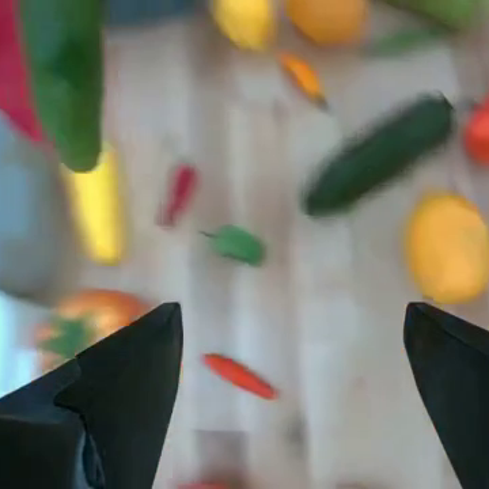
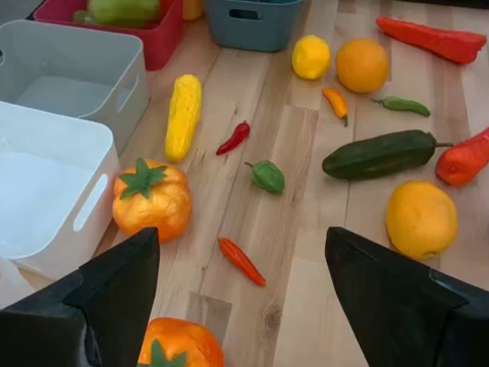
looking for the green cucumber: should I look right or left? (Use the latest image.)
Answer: right
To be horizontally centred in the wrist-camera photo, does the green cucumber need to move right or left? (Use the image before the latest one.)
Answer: left
